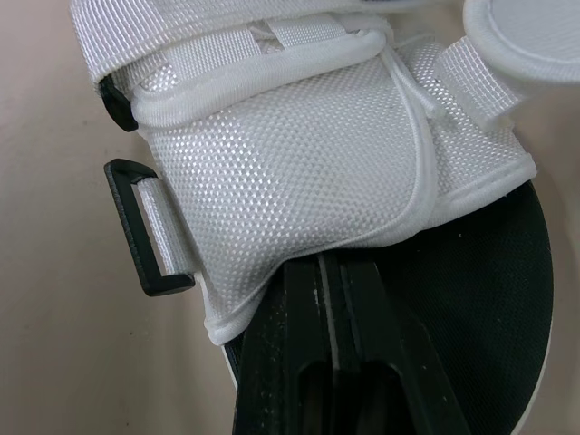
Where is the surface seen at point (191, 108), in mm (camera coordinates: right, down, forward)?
(-22, -24, 81)

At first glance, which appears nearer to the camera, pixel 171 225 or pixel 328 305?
pixel 328 305

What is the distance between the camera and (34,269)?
13.2 cm

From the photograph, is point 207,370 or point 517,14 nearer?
point 517,14

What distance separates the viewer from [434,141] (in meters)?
0.090

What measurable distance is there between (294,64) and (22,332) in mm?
124

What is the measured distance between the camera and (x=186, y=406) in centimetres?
10.3

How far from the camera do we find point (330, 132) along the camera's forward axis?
8.1 centimetres

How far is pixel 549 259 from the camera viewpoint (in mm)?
99

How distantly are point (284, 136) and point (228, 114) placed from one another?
0.54 inches

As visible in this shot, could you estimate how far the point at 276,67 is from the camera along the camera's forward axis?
8.2cm

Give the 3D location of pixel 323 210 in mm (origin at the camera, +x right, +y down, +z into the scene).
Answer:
(7, -1, 73)

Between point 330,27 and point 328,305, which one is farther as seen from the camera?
point 330,27

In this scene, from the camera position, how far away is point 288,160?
76 mm

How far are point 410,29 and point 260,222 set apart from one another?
0.079 meters

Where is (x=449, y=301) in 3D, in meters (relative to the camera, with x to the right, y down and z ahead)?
(0.042, 0.022, 0.093)

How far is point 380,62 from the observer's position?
0.313ft

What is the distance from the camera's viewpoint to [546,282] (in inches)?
3.78

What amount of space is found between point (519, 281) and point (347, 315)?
0.063 metres

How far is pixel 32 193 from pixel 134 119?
0.089 metres
